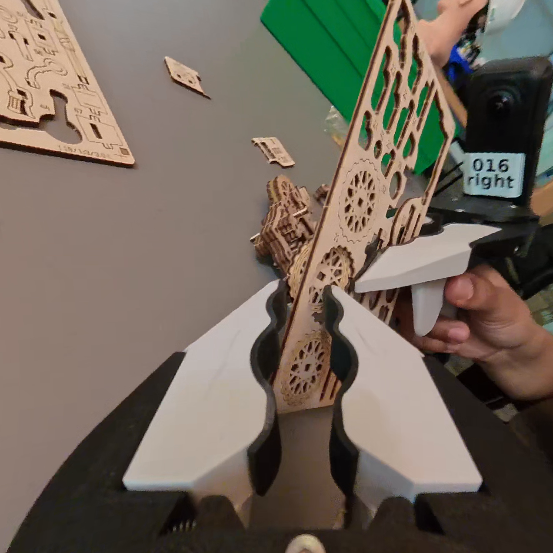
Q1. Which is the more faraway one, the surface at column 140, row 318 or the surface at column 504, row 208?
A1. The surface at column 504, row 208 is farther.

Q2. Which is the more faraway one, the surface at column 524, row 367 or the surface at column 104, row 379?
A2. The surface at column 524, row 367 is farther.

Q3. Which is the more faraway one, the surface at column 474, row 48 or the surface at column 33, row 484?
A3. The surface at column 474, row 48 is farther.

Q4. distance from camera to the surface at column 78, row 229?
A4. Depth: 6.3 inches.

